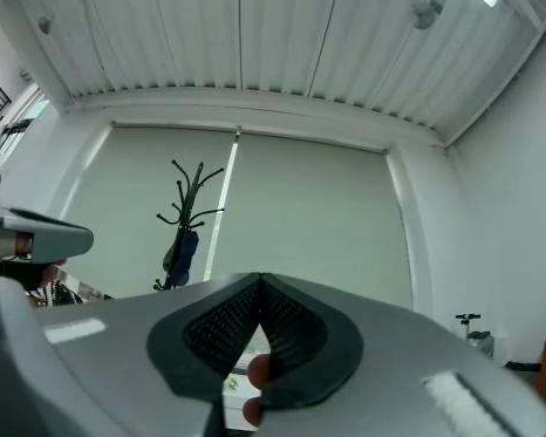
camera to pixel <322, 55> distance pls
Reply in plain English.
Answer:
Close to 1.10 m.
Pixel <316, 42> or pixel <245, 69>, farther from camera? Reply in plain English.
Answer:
pixel <245, 69>
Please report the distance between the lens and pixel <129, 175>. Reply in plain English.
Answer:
Looks like 1.40 m.
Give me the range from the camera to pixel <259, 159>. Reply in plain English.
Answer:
Somewhere near 1.58 m.
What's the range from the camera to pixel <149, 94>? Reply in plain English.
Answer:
1.39 m.
